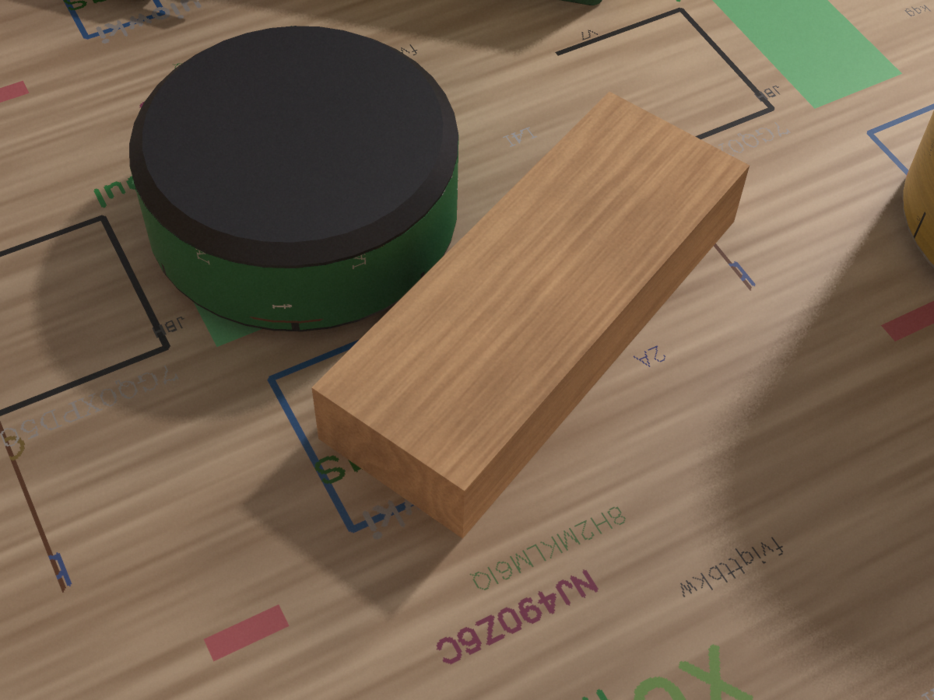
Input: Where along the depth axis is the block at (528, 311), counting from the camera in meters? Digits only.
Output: 0.329
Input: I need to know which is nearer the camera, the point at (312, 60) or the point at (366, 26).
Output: point at (312, 60)
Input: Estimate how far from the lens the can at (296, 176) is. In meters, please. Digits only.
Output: 0.337
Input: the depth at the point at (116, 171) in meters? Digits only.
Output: 0.384
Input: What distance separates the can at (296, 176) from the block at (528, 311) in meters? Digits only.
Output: 0.067
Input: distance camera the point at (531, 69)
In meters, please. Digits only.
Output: 0.411
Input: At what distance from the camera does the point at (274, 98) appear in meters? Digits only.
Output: 0.353
